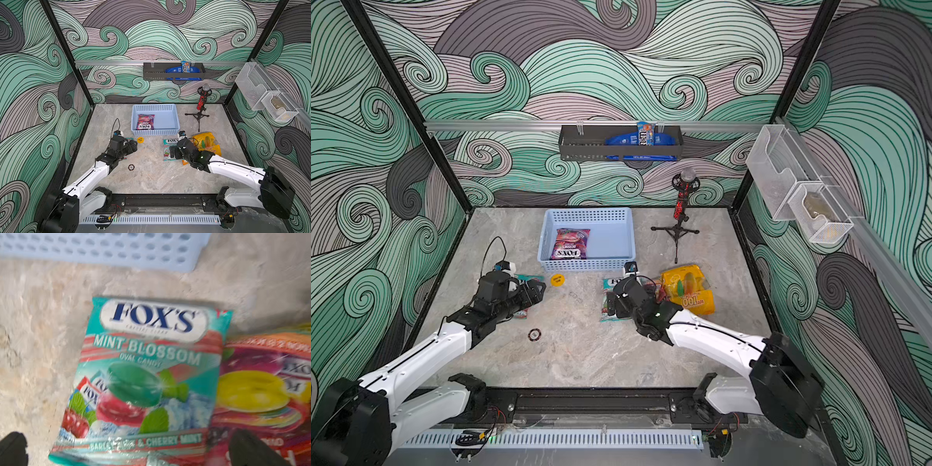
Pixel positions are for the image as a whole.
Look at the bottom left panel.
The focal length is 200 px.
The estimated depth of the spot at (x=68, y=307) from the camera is 23.3 cm.
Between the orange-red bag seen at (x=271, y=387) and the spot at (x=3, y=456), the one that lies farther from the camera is the orange-red bag seen at (x=271, y=387).
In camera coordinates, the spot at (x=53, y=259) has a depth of 24.6 cm.
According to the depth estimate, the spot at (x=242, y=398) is 18.1 cm from the camera.
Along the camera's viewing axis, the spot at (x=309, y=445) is 16.5 cm out.
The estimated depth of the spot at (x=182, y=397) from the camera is 18.1 cm.
